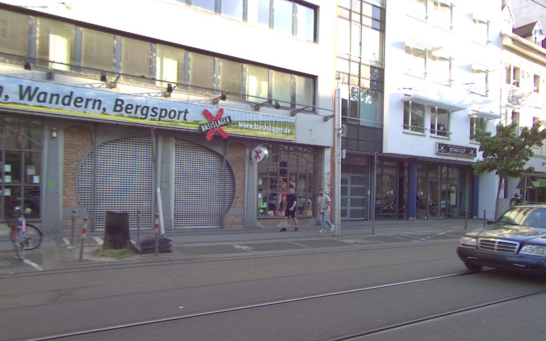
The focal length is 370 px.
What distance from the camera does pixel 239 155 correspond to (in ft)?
51.5

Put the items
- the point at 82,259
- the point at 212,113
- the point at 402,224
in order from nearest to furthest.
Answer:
the point at 82,259, the point at 212,113, the point at 402,224

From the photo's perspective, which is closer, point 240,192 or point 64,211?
point 64,211

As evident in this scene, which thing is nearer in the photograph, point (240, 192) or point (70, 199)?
point (70, 199)

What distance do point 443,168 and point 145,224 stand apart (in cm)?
2018

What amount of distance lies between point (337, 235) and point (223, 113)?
244 inches

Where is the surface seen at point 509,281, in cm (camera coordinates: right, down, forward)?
(418, 190, 686)

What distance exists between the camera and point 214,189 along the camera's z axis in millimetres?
15291

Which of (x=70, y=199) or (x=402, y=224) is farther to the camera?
(x=402, y=224)

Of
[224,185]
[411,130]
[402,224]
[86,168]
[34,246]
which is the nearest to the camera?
[34,246]

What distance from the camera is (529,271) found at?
7.80 meters

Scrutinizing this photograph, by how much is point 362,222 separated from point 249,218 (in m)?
5.94

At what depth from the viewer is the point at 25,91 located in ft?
35.8

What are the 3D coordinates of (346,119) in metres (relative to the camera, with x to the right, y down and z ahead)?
(3.59, -2.41, 19.14)

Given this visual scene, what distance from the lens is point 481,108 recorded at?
25.7 metres

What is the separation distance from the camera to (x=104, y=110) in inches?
477

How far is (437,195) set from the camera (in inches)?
990

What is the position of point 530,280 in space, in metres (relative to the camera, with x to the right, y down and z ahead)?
(4.63, 1.91, 7.01)

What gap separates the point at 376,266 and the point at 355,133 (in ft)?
40.9

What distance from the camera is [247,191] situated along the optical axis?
15797 millimetres

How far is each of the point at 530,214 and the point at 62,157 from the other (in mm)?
13394

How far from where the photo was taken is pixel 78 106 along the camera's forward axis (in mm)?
11693

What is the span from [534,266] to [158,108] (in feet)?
37.5
